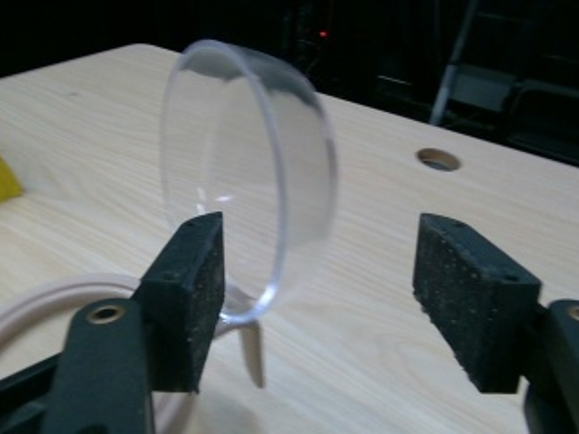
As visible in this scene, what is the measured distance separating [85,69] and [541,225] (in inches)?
23.92

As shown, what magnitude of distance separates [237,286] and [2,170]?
28.8 centimetres

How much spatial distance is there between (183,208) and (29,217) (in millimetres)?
237

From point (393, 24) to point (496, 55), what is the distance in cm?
44.6

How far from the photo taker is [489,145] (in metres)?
0.48

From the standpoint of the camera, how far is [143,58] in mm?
620

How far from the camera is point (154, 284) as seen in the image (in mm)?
68

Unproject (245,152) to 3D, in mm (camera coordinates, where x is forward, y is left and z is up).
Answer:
(135, 15, 22)

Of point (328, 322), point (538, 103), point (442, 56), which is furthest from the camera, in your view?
point (442, 56)

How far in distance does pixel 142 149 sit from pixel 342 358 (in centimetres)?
29.7

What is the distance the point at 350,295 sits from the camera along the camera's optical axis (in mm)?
275

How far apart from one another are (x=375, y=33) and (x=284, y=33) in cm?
39.5

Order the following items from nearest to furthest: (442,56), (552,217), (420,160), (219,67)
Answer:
(219,67) < (552,217) < (420,160) < (442,56)

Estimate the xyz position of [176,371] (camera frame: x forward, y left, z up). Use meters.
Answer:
(0.072, 0.021, -0.028)

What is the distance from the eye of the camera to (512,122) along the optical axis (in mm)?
1084

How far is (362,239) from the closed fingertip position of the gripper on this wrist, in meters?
0.22

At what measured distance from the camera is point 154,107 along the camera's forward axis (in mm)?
485

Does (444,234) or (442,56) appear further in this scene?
(442,56)

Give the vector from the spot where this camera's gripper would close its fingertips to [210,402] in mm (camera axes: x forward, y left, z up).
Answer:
(98, 50, -93)

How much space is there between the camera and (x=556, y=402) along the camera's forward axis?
0.06 m

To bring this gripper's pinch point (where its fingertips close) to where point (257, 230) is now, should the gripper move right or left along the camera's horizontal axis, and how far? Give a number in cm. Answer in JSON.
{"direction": "left", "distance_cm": 1.9}

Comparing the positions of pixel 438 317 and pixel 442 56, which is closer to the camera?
pixel 438 317

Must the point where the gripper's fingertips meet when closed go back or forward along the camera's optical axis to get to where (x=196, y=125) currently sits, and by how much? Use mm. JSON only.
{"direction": "forward", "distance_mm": 24}

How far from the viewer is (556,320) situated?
0.06 metres

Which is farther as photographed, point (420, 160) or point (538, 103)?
point (538, 103)

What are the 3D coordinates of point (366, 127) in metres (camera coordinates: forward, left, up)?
(0.485, -0.094, 0.110)

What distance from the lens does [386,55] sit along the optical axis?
178.7 centimetres
